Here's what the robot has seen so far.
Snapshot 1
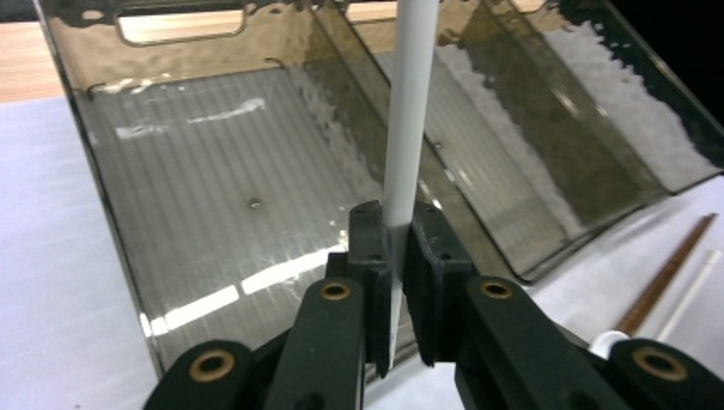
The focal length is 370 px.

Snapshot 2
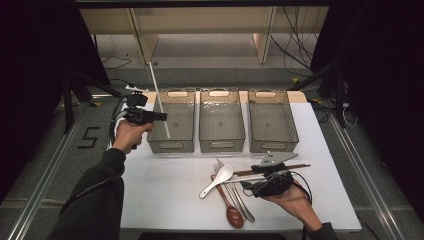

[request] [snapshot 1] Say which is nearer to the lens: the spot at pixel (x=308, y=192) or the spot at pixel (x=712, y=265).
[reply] The spot at pixel (x=308, y=192)
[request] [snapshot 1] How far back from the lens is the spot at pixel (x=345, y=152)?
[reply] 11.1 inches
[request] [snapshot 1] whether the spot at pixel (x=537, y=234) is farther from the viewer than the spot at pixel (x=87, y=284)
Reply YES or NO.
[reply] YES
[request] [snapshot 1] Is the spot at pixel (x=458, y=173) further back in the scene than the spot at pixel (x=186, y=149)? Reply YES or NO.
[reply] YES
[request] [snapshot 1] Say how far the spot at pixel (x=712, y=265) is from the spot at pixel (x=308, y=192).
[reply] 16.8 inches
